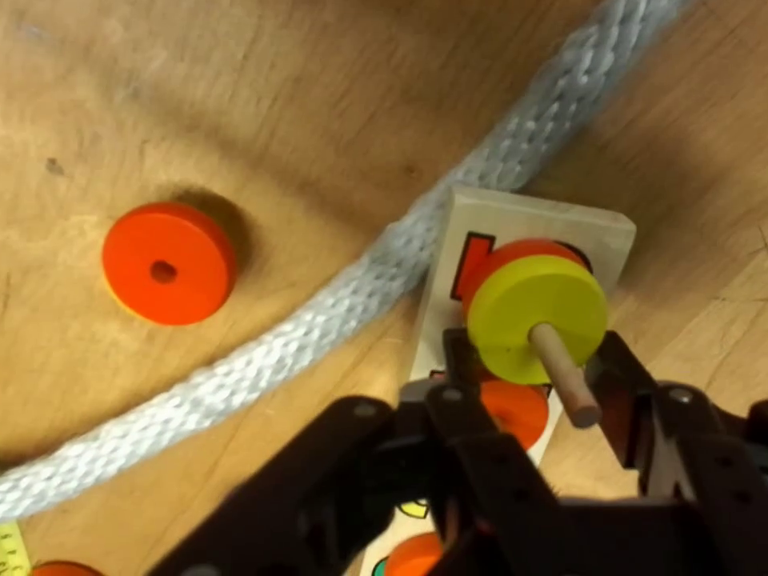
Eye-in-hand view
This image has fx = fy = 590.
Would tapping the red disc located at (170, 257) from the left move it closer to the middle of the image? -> yes
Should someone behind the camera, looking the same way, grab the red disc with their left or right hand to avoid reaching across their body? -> left
